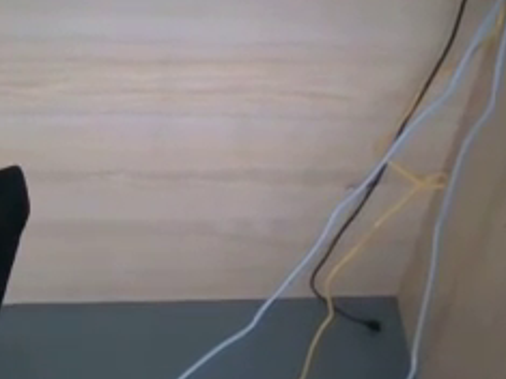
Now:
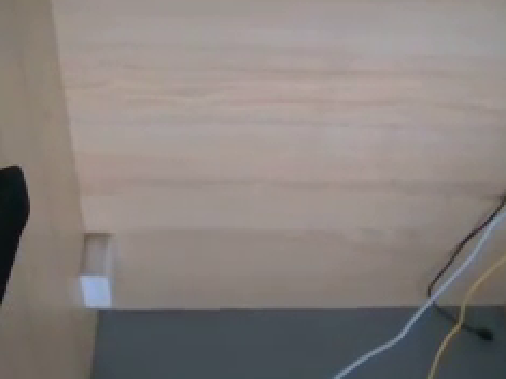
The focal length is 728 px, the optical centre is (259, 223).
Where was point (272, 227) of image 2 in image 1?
[141, 218]
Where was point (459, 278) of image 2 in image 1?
[344, 269]
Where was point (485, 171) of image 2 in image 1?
[344, 159]
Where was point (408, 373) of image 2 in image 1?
[289, 364]
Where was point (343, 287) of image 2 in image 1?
[228, 279]
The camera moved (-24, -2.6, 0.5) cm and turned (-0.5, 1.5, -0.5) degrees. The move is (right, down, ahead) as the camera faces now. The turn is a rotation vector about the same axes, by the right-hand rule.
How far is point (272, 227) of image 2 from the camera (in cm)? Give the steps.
In image 1: (141, 218)
Lens distortion: small
With the camera's turn undone = (141, 218) rotated by (0.5, -1.5, 0.5) degrees = (121, 210)
Shift in x = 121 - 272 = -151 px
Pixels from centre = 121 - 259 = -138 px
Depth = (focal length * move right - pixels from centre * move ahead) / shift = (728 * (-24) - (-138) * 0.5) / (-151) = (-17472 - (-69)) / (-151) = -17403 / (-151) = 115.3 cm
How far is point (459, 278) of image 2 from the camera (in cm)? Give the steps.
In image 1: (344, 269)
Lens distortion: small
With the camera's turn undone = (344, 269) rotated by (0.5, -1.5, 0.5) degrees = (324, 263)
Shift in x = 324 - 459 = -135 px
Pixels from centre = 324 - 259 = 65 px
Depth = (focal length * move right - pixels from centre * move ahead) / shift = (728 * (-24) - 65 * 0.5) / (-135) = (-17472 - 32.5) / (-135) = -17504.5 / (-135) = 129.7 cm
